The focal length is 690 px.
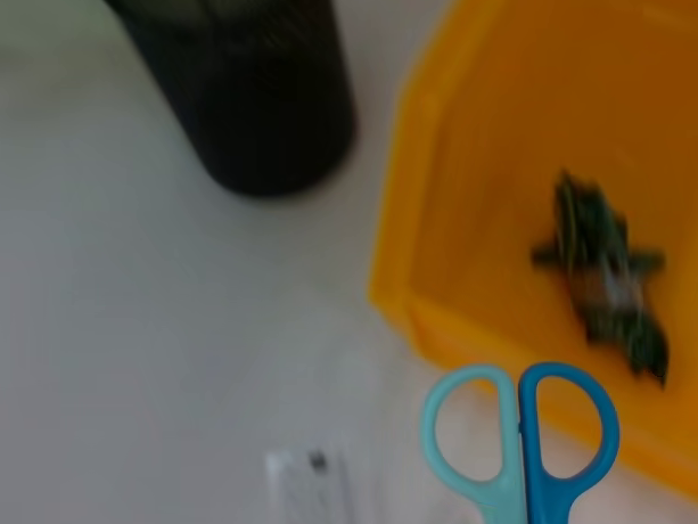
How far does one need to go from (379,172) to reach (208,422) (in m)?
0.148

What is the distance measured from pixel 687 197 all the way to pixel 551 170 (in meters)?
0.061

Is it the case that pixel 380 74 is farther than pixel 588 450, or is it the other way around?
pixel 380 74

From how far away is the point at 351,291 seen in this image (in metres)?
0.323

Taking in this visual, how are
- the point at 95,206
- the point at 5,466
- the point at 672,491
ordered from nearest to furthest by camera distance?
the point at 672,491, the point at 5,466, the point at 95,206

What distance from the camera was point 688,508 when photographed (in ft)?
0.854

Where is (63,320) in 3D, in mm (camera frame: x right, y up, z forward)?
(-139, -29, 340)

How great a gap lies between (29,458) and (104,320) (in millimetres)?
69

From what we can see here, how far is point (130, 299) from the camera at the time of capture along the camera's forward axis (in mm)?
340

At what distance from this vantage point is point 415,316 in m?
0.246

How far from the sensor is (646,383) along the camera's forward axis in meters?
0.280

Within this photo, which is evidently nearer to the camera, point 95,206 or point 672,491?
point 672,491

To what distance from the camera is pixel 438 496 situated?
277 millimetres

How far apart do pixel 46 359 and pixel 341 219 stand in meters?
0.155

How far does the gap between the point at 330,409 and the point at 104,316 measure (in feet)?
0.403

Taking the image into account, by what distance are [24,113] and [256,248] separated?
0.564 ft

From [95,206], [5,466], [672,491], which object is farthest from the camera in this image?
[95,206]

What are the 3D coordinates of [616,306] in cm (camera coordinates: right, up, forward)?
(10.7, -1.8, 27.5)

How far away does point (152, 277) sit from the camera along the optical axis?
13.51 inches

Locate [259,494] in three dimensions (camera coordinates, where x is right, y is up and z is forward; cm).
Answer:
(-3.7, -9.7, 28.8)

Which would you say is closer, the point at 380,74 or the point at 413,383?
the point at 413,383

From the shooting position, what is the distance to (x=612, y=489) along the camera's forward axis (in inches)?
10.53

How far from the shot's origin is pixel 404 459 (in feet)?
0.935
